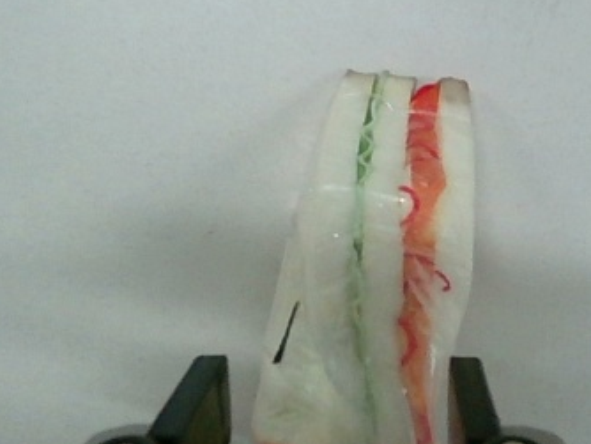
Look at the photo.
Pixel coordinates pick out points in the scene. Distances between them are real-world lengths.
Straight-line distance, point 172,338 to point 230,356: 1 inch.
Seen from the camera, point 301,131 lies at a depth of 10 inches.
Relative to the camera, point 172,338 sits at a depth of 11 inches.
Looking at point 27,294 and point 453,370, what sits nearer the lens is point 453,370.
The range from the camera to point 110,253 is 10 inches.
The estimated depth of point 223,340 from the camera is 11 inches.
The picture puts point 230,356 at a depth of 11 inches.
